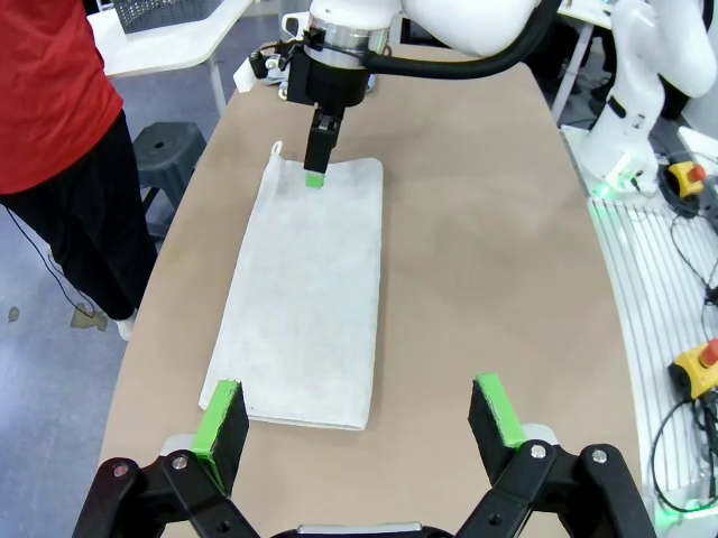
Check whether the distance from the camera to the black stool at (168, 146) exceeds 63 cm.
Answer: yep
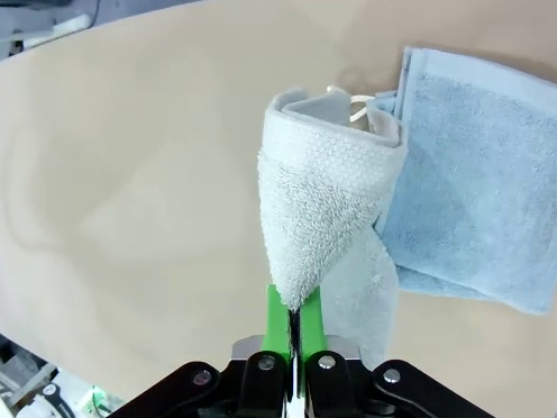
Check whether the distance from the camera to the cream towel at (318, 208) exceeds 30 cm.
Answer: nope
